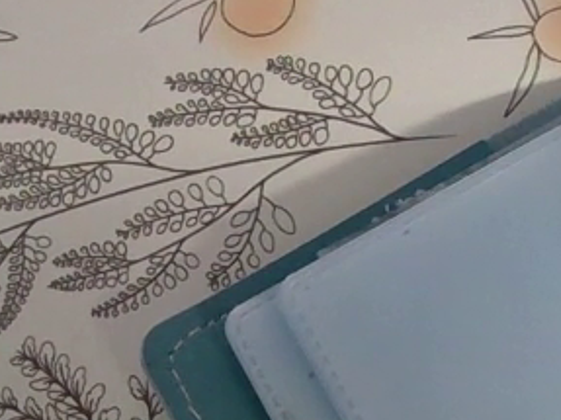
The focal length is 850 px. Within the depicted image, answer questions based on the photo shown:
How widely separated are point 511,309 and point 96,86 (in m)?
0.07

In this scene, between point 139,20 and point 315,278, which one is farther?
point 139,20

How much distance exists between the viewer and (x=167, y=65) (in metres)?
0.14

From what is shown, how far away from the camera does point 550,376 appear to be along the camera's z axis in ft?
0.38

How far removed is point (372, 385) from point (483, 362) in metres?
0.01

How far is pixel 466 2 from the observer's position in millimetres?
138

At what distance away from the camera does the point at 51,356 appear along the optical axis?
125 millimetres

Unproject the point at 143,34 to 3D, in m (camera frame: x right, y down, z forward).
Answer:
(-0.022, -0.028, 0.137)

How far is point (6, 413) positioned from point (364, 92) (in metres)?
0.07

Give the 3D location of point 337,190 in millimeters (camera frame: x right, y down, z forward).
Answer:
(8, -3, 131)

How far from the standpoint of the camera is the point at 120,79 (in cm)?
13.5

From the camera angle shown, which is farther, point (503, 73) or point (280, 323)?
point (503, 73)

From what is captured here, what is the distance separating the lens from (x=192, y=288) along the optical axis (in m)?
0.13

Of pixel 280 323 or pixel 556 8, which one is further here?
pixel 556 8

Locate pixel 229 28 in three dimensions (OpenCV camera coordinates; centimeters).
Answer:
(-0.9, -2.8, 13.7)

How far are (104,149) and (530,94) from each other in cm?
6.5

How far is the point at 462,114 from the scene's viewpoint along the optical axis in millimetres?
134

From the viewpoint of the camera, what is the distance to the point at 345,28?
0.450 ft

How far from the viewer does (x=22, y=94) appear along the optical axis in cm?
13.4

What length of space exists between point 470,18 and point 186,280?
0.194 ft
